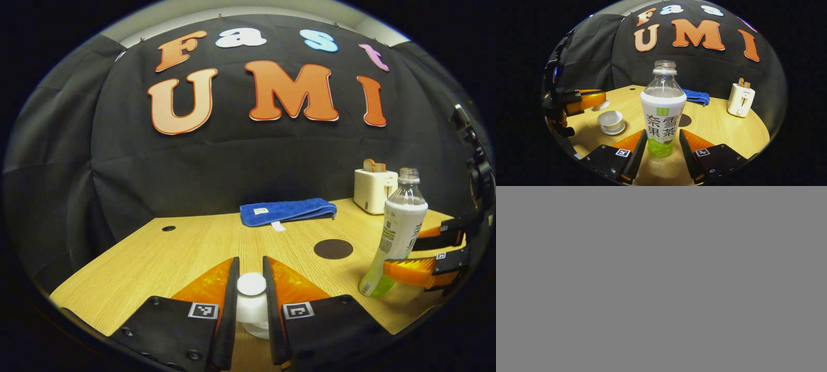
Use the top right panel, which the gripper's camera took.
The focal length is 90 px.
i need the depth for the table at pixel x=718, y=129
~220 mm
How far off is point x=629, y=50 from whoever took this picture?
~619 mm
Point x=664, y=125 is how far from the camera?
~94 mm
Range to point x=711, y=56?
~398 mm
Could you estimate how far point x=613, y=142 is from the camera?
~172 mm
